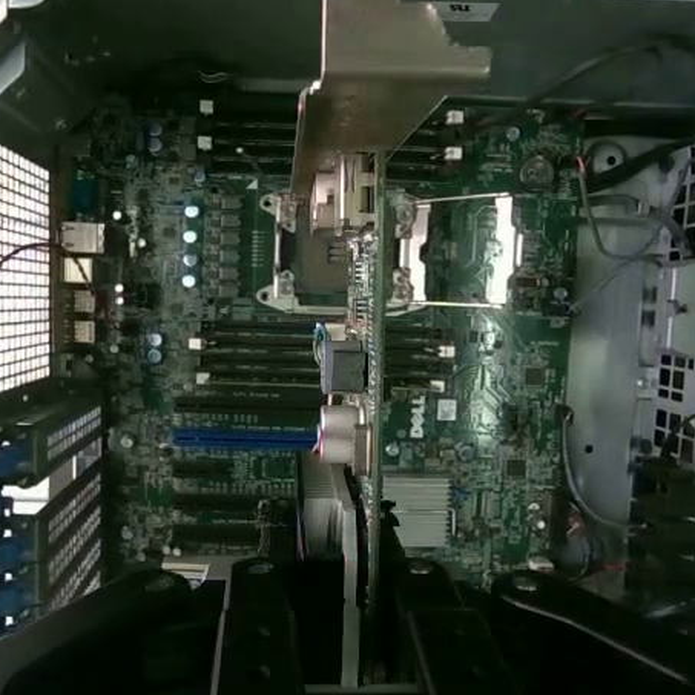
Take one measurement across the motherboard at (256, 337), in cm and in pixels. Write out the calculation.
True size: about 30.6 cm
Edges: (65, 329), (566, 352)
Size in pixels = sqrt((566 - 65)^2 + (352 - 329)^2) = 502 px
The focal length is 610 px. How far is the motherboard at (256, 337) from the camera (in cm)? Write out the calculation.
Distance from the camera = focal length * true size / size in pixels = 610 * 30.6 / 502 = 37.2 cm
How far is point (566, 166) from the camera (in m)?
0.363
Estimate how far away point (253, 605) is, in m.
0.094
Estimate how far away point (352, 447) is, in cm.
14.1
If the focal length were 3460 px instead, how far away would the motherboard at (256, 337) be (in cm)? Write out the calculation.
Distance from the camera = focal length * true size / size in pixels = 3460 * 30.6 / 502 = 210.9 cm
